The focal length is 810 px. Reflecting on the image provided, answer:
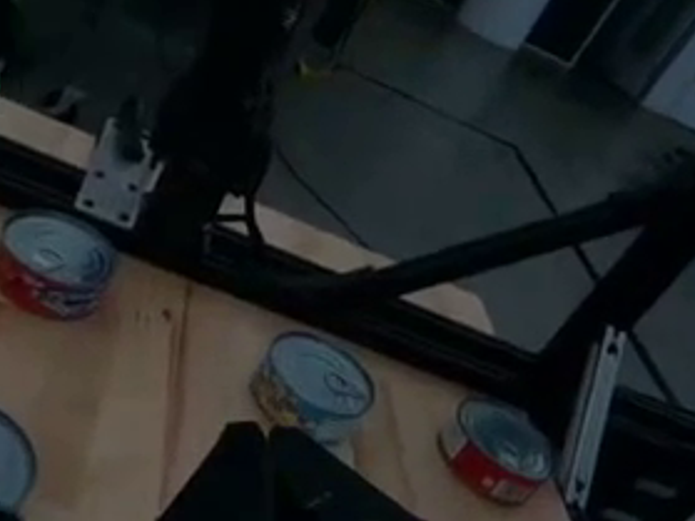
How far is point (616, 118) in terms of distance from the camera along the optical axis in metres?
5.599

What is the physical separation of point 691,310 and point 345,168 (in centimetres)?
185.0

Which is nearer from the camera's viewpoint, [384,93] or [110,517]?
[110,517]

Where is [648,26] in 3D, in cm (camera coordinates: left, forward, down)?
(-185.1, 559.7, -145.4)

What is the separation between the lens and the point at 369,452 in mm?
589

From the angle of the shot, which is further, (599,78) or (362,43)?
(599,78)

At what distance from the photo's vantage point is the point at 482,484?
612mm

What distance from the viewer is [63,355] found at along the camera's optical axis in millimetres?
506

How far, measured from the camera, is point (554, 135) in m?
5.039

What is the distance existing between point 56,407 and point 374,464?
0.770 feet

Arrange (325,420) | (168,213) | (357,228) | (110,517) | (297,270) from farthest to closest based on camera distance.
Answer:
(357,228) → (297,270) → (168,213) → (325,420) → (110,517)

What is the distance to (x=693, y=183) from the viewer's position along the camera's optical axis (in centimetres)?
67.3

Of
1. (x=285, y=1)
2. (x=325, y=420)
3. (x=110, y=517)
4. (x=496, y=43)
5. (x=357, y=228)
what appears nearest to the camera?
(x=110, y=517)

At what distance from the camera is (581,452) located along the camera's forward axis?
0.689 m

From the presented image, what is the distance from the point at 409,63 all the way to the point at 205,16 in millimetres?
4525

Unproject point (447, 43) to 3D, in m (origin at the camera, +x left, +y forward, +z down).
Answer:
(-0.596, 5.385, -1.351)

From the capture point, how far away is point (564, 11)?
219.04 inches

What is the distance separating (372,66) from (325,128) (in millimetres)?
983

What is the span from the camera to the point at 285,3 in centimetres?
49.2

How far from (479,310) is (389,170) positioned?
2808 millimetres

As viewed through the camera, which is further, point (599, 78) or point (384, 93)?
point (599, 78)

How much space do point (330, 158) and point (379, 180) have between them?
0.231 m

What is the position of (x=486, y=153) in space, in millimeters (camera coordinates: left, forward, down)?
(-712, 4520, -556)
